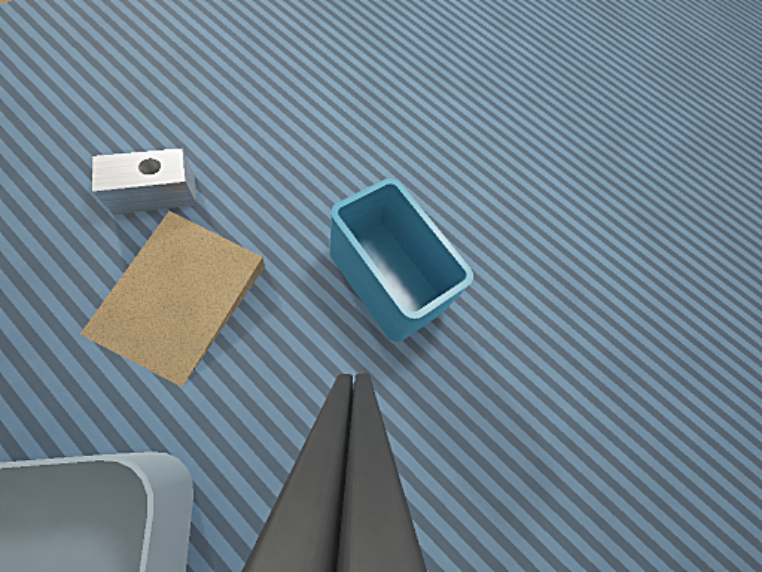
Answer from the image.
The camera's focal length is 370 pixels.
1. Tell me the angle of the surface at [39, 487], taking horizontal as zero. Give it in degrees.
Approx. 0°.
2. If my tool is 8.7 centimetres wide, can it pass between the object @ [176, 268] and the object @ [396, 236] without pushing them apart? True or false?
False.
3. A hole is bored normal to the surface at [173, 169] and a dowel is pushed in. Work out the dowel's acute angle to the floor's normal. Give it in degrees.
Approx. 0°.
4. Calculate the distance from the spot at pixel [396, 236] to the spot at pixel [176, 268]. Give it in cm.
Approx. 17.9 centimetres.
